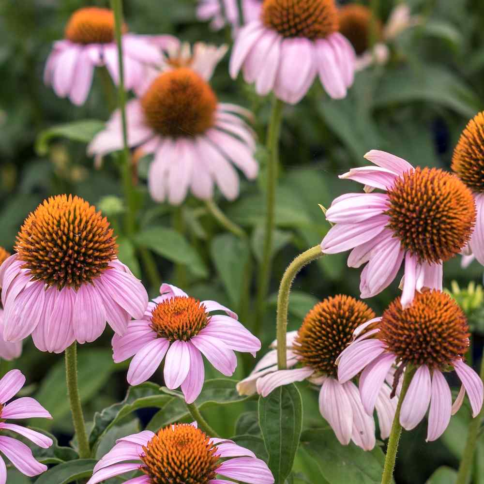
Is it more than 800 millimetres from the camera to the brown-orange disc floret at <65, 242>? -> No.
Report the depth value at the green leaf at <203, 401>. Give it in millimetres. -> Around 442 millimetres.
Check whether the distance from the camera to the thick green stalk at <269, 212> exceeds 400 millimetres. -> Yes.
